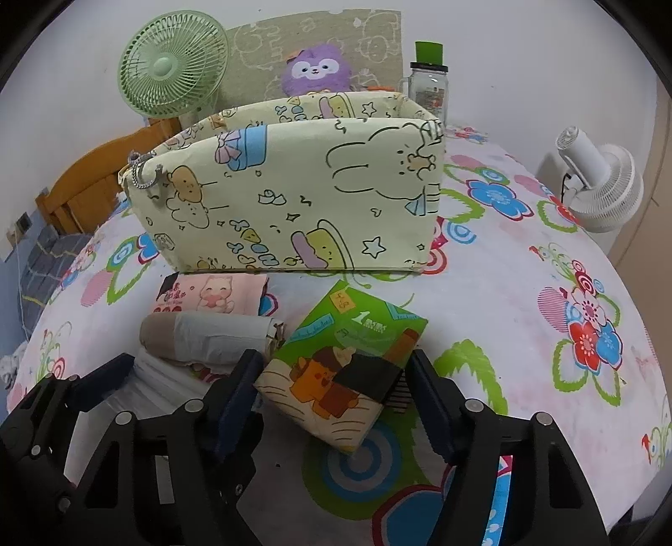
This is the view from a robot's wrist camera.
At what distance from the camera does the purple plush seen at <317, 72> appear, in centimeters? Roughly 35.7 cm
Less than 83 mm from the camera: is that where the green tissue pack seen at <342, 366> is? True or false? False
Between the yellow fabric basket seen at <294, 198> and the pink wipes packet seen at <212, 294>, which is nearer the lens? The yellow fabric basket
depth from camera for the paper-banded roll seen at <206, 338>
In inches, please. Roughly 5.0 in
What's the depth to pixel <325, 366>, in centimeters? Roughly 10.6 cm
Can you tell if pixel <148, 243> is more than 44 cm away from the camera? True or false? False
